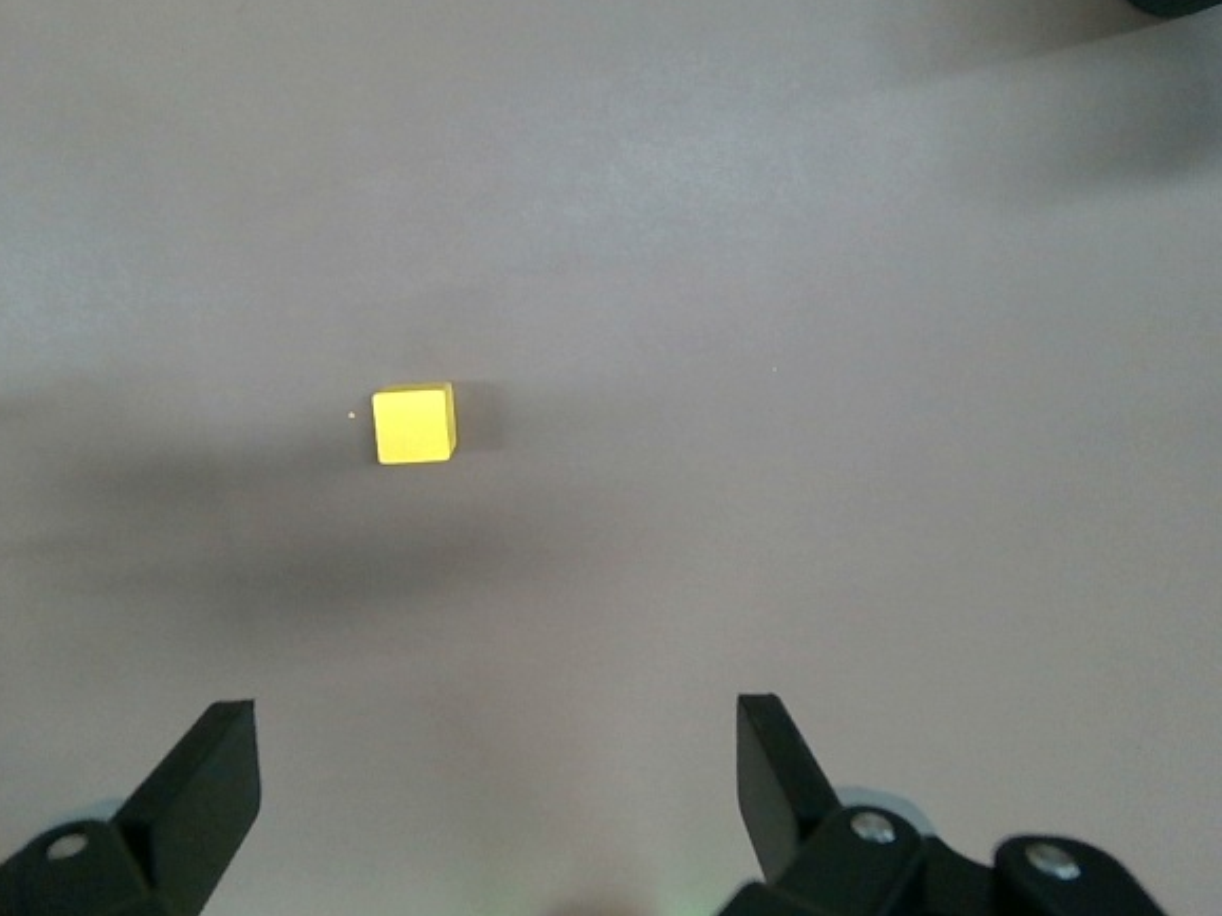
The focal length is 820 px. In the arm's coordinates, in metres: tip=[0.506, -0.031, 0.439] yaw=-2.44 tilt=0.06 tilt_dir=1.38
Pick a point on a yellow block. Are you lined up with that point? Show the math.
Yellow block: at (412, 412)
Spot straight below the gripper: (558, 405)
Gap right in the picture: about -0.097 m
Gap up in the picture: about 0.003 m
Picture right, in the arm's axes = (cos(yaw), sin(yaw)) = (cos(-2.44), sin(-2.44)) = (-0.764, -0.645)
Picture up, in the arm's axes = (-sin(yaw), cos(yaw)) = (0.645, -0.764)
Move = gap right * picture right + gap up * picture up = -0.097 * (-0.764, -0.645) + 0.003 * (0.645, -0.764) = (0.076, 0.060) m
Goal = tip + move = (0.506, -0.031) + (0.076, 0.060) = (0.582, 0.029) m
Length of the move = sqrt(0.076^2 + 0.060^2) = 0.097 m
Lined up (within 0.02 m)? 0.097 >= 0.02, so no
